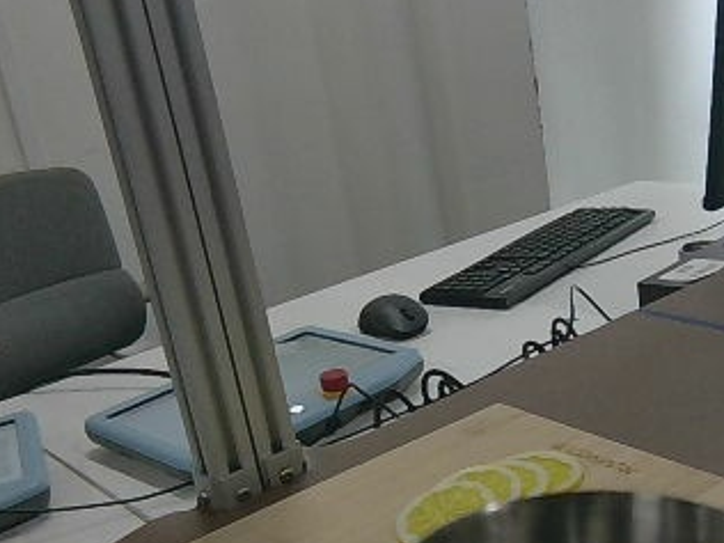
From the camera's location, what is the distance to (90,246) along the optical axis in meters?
2.482

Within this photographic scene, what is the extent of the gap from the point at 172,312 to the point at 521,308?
0.743m

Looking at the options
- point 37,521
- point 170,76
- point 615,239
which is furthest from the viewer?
point 615,239

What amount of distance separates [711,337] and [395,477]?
327 millimetres

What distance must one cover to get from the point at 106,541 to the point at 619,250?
0.863m

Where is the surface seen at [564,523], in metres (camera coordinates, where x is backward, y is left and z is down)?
(-0.212, -0.041, 0.052)

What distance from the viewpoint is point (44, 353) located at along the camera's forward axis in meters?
2.290

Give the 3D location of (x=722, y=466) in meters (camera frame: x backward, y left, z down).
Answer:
(-0.628, -0.221, 0.119)

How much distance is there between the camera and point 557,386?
80.0cm

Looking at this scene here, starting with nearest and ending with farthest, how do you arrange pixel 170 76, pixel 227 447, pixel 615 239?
pixel 170 76
pixel 227 447
pixel 615 239

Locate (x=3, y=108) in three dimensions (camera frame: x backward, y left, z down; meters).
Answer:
(-2.517, 0.780, -0.353)

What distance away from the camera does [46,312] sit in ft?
7.653

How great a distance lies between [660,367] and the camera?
79.9cm

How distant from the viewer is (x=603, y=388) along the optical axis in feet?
2.557

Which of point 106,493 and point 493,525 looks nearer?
point 493,525

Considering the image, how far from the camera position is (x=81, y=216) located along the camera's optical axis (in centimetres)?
246.7

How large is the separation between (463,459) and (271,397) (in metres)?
0.131

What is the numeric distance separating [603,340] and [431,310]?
0.521 m

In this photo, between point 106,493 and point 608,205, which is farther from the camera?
point 608,205

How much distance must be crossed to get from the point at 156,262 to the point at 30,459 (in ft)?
1.563

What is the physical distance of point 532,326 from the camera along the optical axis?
1.255 meters

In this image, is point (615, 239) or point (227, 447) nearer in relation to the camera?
point (227, 447)

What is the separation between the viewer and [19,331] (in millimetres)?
2273
